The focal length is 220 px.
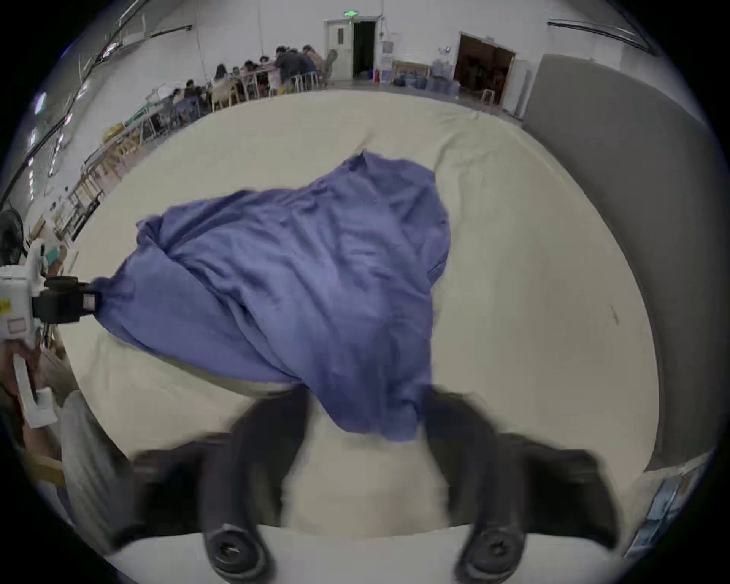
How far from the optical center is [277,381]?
0.632 ft

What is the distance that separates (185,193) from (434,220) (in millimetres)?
475

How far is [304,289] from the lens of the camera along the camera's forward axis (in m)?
0.209

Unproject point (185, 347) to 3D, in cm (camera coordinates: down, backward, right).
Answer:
(5.6, -16.6, -18.3)

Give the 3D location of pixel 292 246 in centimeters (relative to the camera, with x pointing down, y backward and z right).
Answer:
(-4.8, -21.6, -7.6)

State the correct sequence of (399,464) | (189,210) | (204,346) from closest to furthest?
(399,464), (204,346), (189,210)

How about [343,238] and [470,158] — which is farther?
[470,158]

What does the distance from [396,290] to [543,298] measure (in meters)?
0.191

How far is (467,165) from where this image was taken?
35.4 centimetres

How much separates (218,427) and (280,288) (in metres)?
0.150

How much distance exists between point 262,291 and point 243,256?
0.046 metres

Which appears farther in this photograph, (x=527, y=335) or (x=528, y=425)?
(x=527, y=335)

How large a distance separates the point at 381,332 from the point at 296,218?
0.159 metres

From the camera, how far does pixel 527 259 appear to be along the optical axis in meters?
0.236

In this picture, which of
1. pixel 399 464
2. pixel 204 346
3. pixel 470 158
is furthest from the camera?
pixel 470 158

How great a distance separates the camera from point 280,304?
0.685ft

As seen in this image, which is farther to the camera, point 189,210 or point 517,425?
point 189,210

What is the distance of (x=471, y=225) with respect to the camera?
0.856 feet

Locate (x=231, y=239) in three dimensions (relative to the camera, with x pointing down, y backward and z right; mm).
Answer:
(-62, -219, -157)

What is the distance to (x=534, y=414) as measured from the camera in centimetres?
14.4

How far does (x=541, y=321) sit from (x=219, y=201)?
1.461 ft

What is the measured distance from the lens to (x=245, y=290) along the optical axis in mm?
206

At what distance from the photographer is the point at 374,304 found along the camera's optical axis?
0.195m
